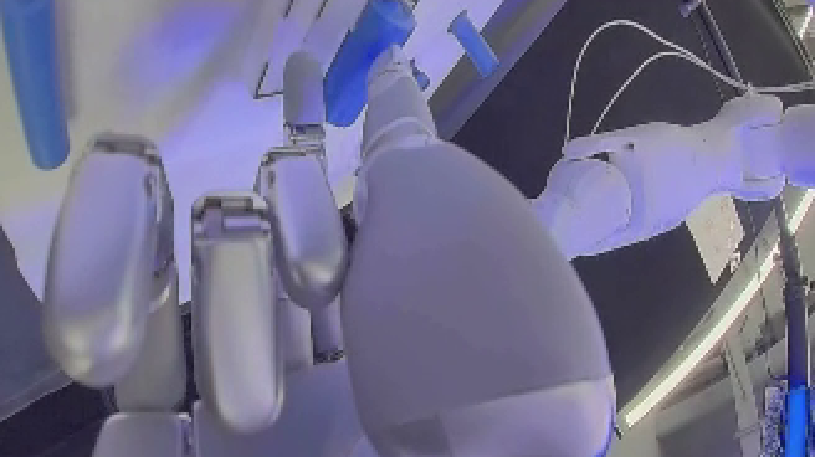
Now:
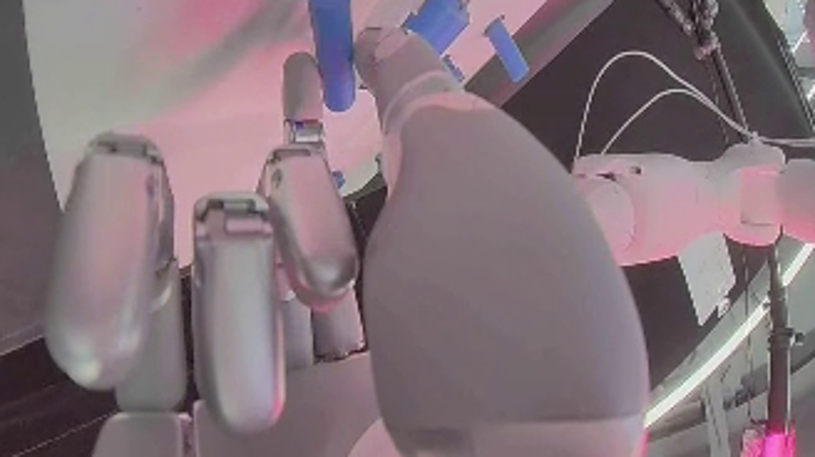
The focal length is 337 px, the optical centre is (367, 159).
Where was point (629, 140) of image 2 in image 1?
[620, 114]
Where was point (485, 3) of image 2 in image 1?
[438, 3]
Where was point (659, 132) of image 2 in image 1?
[651, 101]
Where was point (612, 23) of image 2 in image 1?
out of view
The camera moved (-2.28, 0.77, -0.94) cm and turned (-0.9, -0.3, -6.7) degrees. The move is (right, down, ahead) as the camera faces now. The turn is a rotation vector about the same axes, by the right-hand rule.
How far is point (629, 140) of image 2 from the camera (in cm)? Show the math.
Match in image 1: (620, 114)
Lens distortion: too large to triangulate
Estimated depth: about 61.0 cm
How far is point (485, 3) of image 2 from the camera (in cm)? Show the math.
Match in image 1: (438, 3)
Lens distortion: too large to triangulate
Estimated depth: about 23.0 cm
